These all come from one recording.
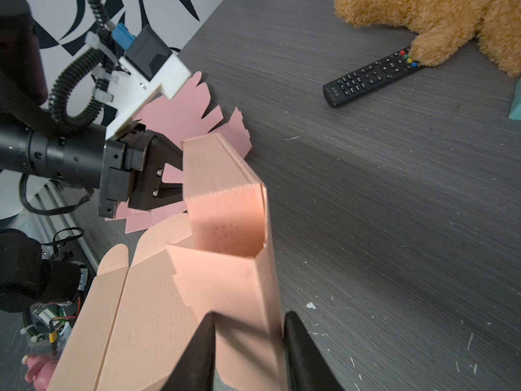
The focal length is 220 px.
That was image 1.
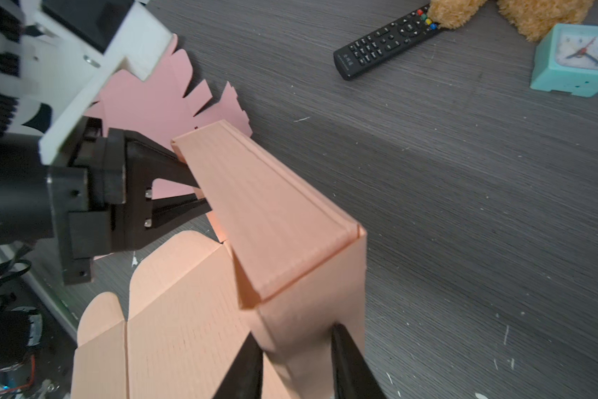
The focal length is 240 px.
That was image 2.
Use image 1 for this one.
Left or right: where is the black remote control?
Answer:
right
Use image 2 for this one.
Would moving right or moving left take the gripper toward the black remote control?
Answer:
right
